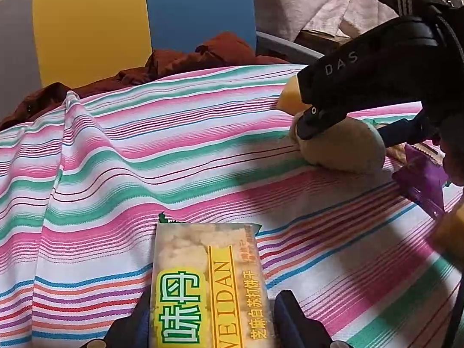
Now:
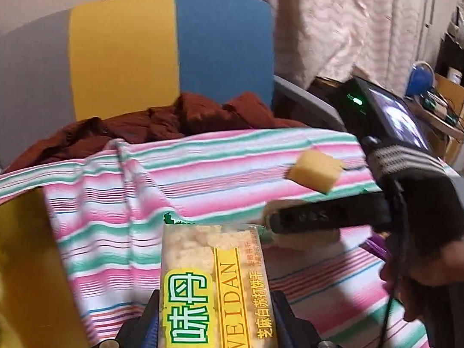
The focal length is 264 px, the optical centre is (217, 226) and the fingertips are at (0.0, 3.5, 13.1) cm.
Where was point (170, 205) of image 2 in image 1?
[119, 148]
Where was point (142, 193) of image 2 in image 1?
[80, 139]
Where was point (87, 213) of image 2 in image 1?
[16, 170]
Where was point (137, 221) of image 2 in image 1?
[69, 171]
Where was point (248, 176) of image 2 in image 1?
[224, 108]
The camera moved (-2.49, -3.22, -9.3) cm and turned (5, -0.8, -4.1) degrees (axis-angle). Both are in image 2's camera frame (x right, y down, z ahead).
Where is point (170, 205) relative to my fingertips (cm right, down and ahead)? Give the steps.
Same point in image 1: (119, 148)
Lens distortion: too large to triangulate
Depth ~ 29.5 cm
Right of the camera = (x - centre x) * depth / focal length = (170 - 217) * 29.5 / 264 = -5.3 cm
Down from the camera = (y - centre y) * depth / focal length = (205 - 226) * 29.5 / 264 = -2.3 cm
From the fingertips = (right, down, depth) - fingertips = (-5.3, -2.3, 29.5) - (0.0, 3.5, 13.1) = (-5.3, -5.8, 16.4) cm
Between the fingers? no
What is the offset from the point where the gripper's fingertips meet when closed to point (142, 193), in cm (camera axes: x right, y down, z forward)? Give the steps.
Same point in image 1: (80, 139)
Lens distortion: too large to triangulate
Depth ~ 30.6 cm
Right of the camera ~ -9.0 cm
Down from the camera ~ -3.9 cm
From the fingertips = (right, down, depth) - fingertips = (-9.0, -3.9, 30.6) - (0.0, 3.5, 13.1) = (-9.0, -7.4, 17.5) cm
Between the fingers? no
